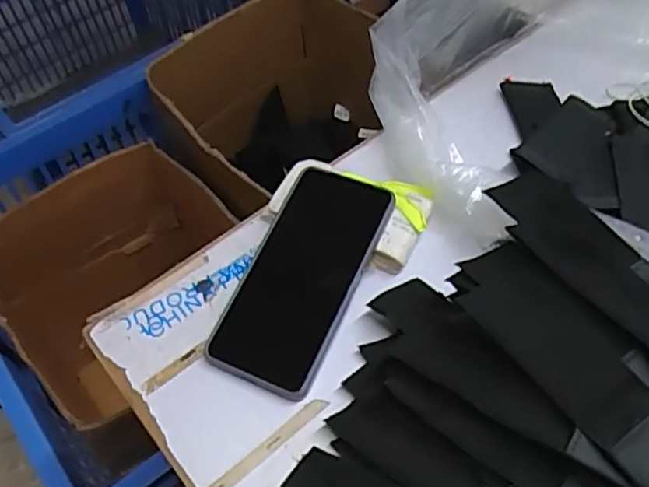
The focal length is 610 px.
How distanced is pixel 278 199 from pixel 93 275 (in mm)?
733

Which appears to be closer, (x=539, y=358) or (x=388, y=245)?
(x=539, y=358)

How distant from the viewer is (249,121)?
117.7 centimetres

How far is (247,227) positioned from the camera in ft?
1.573

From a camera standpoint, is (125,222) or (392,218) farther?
(125,222)

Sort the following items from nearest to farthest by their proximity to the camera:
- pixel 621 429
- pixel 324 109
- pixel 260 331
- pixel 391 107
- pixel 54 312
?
pixel 621 429 → pixel 260 331 → pixel 391 107 → pixel 54 312 → pixel 324 109

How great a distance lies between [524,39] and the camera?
605mm

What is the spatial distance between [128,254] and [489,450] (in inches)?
35.96

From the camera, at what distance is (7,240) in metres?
0.979

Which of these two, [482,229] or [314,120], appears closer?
[482,229]

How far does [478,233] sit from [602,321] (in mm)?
130

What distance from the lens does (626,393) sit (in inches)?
11.85

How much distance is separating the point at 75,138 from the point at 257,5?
38.4 cm

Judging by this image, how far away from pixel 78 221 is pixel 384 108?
0.687 m

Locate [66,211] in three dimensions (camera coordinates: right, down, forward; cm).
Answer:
(-42.4, -5.3, 99.8)

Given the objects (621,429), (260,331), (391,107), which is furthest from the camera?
(391,107)

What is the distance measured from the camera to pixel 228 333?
417 mm

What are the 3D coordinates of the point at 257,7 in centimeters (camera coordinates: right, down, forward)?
(-11.5, -40.7, 104.6)

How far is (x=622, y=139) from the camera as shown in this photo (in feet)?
1.634

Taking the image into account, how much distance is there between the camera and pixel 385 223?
1.459 feet

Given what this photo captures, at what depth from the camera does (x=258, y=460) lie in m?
0.377

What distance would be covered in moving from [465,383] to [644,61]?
419 millimetres

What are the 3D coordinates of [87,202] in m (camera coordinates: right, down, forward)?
(-0.394, -0.068, 1.010)
